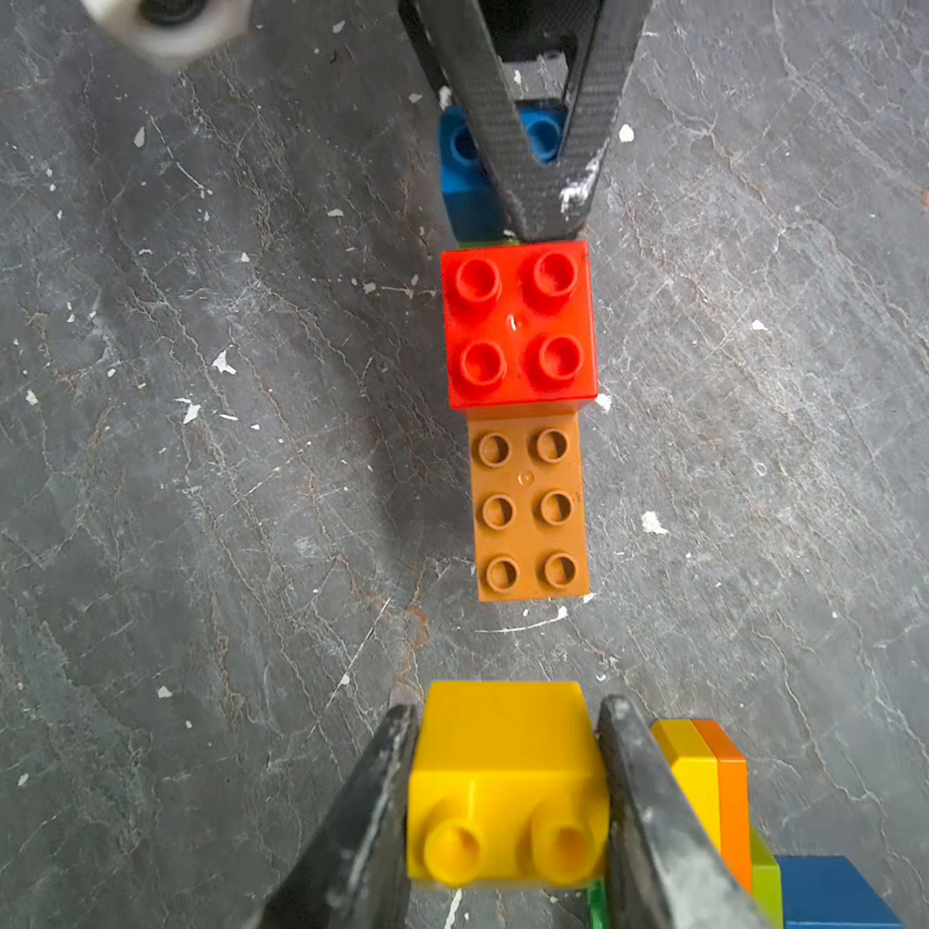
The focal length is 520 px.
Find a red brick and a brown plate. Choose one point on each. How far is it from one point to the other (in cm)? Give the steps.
Red brick: at (519, 322), depth: about 11.4 cm
Brown plate: at (526, 505), depth: about 13.2 cm
Difference in the image plane: about 4.0 cm
Depth difference = 13.2 - 11.4 = 1.8 cm
Distance = sqrt(difference in the image plane^2 + depth difference^2) = sqrt(4.0^2 + 1.8^2) = 4.4 cm
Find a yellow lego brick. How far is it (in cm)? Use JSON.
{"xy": [503, 772], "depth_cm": 8.1}
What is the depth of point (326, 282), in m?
0.230
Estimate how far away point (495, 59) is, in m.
0.107
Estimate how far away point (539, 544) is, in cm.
13.3
